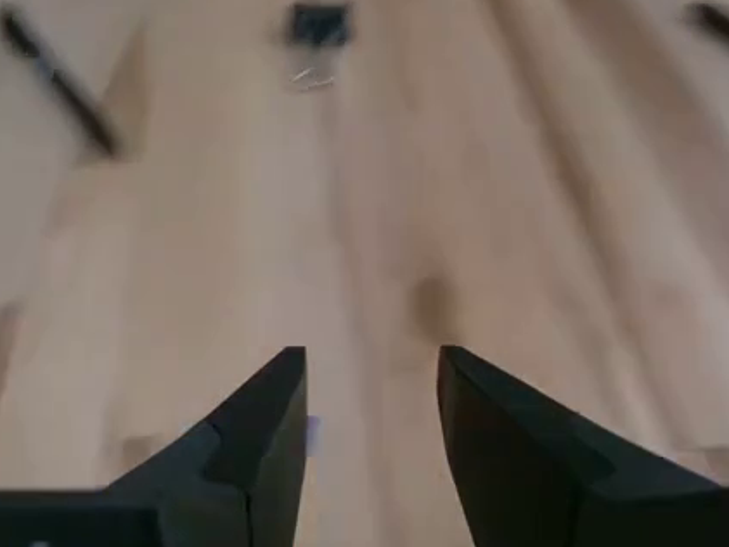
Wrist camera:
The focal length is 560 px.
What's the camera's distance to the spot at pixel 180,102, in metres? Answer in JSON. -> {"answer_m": 0.268}
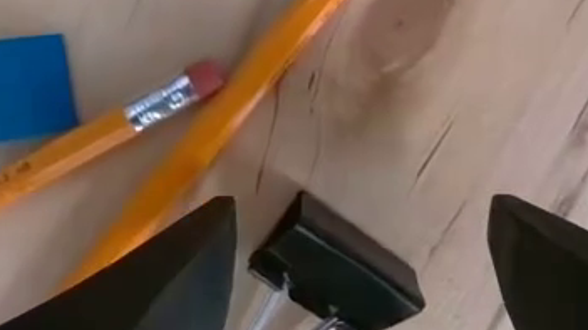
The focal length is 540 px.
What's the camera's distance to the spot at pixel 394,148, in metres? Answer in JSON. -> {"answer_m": 0.117}
